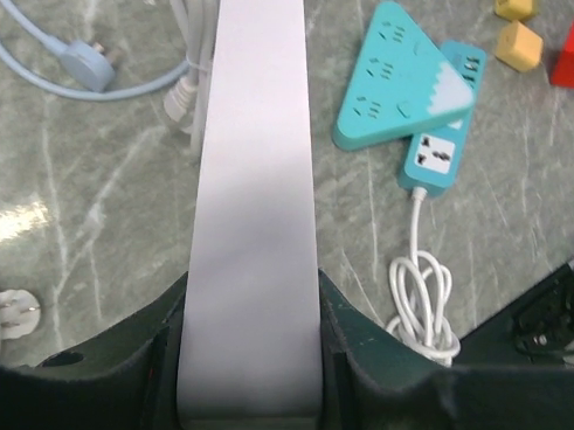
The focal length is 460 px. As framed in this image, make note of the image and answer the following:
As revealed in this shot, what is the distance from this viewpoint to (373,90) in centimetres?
42.3

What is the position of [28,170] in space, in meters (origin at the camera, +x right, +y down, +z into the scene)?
(-0.192, -0.033, 0.336)

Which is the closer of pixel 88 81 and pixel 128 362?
pixel 128 362

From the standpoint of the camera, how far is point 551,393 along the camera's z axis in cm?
3.2

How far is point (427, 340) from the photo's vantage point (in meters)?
0.417

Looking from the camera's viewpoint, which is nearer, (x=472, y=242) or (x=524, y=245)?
(x=472, y=242)

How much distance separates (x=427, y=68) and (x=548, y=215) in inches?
10.58

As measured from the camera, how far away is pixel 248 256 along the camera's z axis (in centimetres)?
11.5

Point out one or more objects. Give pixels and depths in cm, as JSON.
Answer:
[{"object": "strip", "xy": [253, 173], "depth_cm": 13.0}]

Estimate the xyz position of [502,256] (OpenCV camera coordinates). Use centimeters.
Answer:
(24.6, 4.8, 52.5)

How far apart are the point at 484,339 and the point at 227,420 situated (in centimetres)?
47.3

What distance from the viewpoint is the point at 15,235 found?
1.079 feet

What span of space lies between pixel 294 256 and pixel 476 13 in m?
0.539

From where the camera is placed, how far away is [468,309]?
0.498m

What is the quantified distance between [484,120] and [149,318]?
1.712 ft

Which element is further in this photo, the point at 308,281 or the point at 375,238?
the point at 375,238

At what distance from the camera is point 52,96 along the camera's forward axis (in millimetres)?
347

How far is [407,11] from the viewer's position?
0.498m
